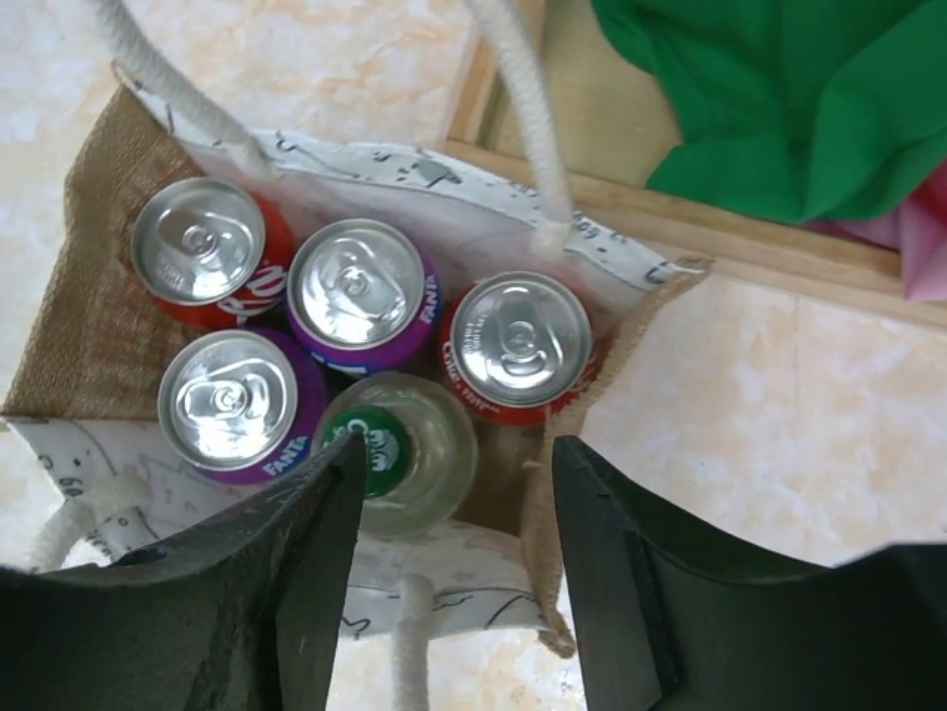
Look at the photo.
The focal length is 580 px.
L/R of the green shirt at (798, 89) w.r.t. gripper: Right
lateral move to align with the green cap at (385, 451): 2.1 cm to the left
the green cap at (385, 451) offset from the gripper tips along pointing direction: 0.6 cm
